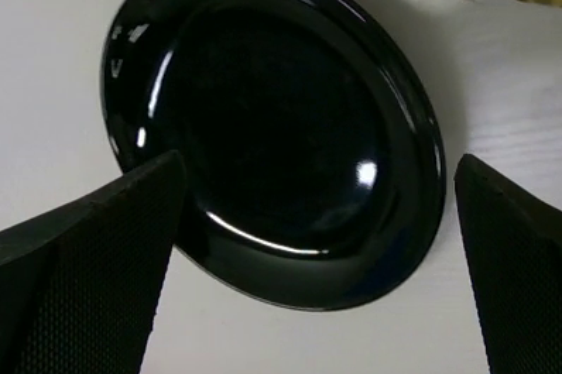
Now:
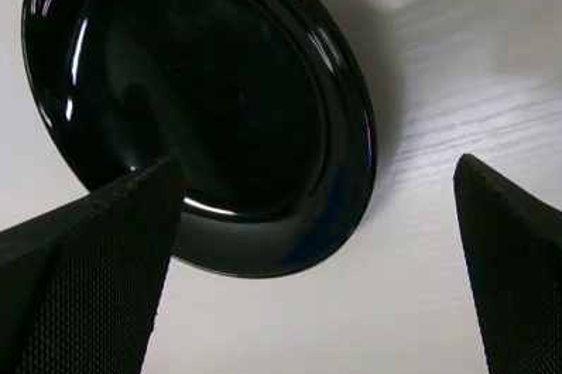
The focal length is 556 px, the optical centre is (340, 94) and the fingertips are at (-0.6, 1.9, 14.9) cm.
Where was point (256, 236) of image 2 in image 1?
[312, 271]
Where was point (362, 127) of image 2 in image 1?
[434, 183]
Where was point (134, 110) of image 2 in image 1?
[205, 142]
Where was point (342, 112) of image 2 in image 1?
[417, 168]
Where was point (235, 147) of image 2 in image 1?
[300, 186]
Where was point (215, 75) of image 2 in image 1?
[289, 116]
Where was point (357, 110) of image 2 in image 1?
[433, 168]
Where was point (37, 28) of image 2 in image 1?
[122, 54]
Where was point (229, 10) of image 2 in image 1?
[314, 58]
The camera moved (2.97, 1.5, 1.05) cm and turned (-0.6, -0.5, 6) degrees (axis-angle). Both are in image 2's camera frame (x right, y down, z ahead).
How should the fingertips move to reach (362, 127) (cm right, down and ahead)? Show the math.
Match in image 1: (434, 183)
Lens distortion: small
With the camera's turn undone = (434, 183) rotated by (0.6, 0.5, -6) degrees = (447, 167)
Disparity in x = 447 - 362 = 85 px
Pixels from centre = 447 - 340 = 107 px
Depth = (focal length * move right - pixels from centre * move ahead) / disparity = (556 * 2.97 - 107 * 1.05) / 85 = (1651.32 - 112.35) / 85 = 1538.97 / 85 = 18.1 cm
Right of the camera = (x - centre x) * depth / focal length = (362 - 340) * 18.1 / 556 = 0.7 cm
Down from the camera = (y - centre y) * depth / focal length = (127 - 94) * 18.1 / 556 = 1.1 cm
Offset = (right, down, depth) - fingertips = (0.7, 1.1, 18.1) - (-0.6, 1.9, 14.9) = (1.3, -0.8, 3.2) cm
Would closing now pinch that exact spot? no
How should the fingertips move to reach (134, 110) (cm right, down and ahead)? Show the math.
Match in image 1: (205, 142)
Lens distortion: small
With the camera's turn undone = (205, 142) rotated by (0.6, 0.5, -6) degrees = (216, 150)
Disparity in x = 216 - 134 = 82 px
Pixels from centre = 216 - 340 = -124 px
Depth = (focal length * move right - pixels from centre * move ahead) / disparity = (556 * 2.97 - (-124) * 1.05) / 82 = (1651.32 - (-130.2)) / 82 = 1781.52 / 82 = 21.7 cm
Right of the camera = (x - centre x) * depth / focal length = (134 - 340) * 21.7 / 556 = -8.0 cm
Down from the camera = (y - centre y) * depth / focal length = (110 - 94) * 21.7 / 556 = 0.6 cm
Offset = (right, down, depth) - fingertips = (-8.0, 0.6, 21.7) - (-0.6, 1.9, 14.9) = (-7.4, -1.3, 6.8) cm
Would closing now pinch that exact spot? no
